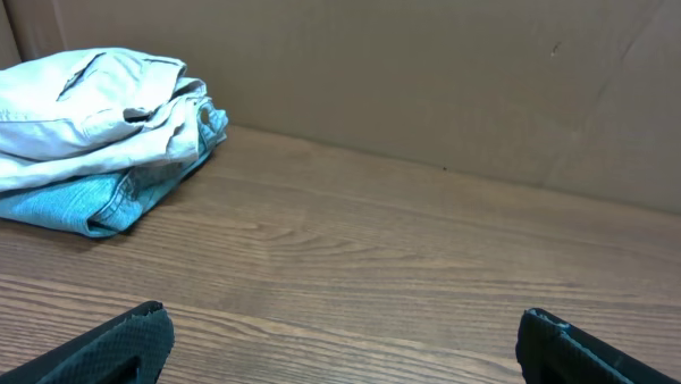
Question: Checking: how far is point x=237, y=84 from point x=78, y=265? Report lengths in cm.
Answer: Estimated: 36 cm.

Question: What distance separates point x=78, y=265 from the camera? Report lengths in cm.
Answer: That's 31 cm.

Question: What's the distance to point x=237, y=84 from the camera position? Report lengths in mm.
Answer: I'd estimate 576 mm.

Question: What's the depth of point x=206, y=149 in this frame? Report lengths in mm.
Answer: 463 mm, roughly.

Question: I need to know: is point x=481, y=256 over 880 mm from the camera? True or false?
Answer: False

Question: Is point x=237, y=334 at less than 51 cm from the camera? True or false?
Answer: True

